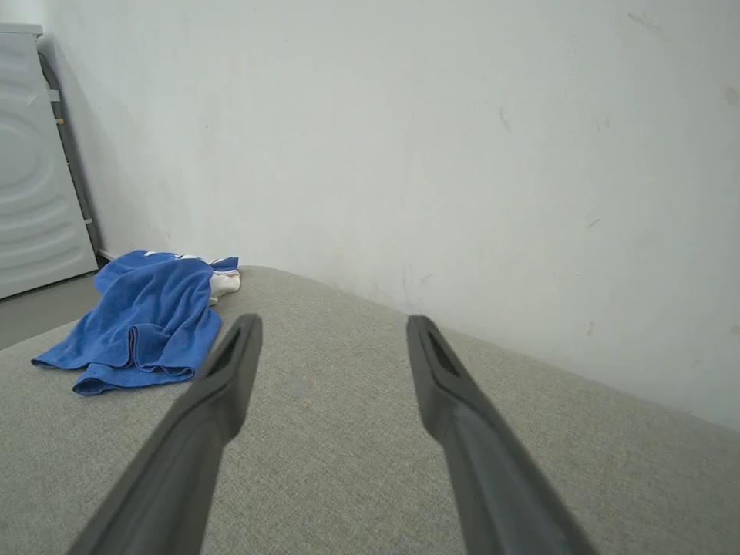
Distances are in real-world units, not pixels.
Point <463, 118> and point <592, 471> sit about 39.8 cm from each other.
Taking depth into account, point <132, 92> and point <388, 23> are 80.9 cm apart.
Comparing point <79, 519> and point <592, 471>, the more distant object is point <592, 471>.
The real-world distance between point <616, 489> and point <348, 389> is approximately 19.5 cm.
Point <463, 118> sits 48.7 cm from the camera.
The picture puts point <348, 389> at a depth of 32.4 cm.
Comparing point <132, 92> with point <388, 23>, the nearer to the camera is point <388, 23>.
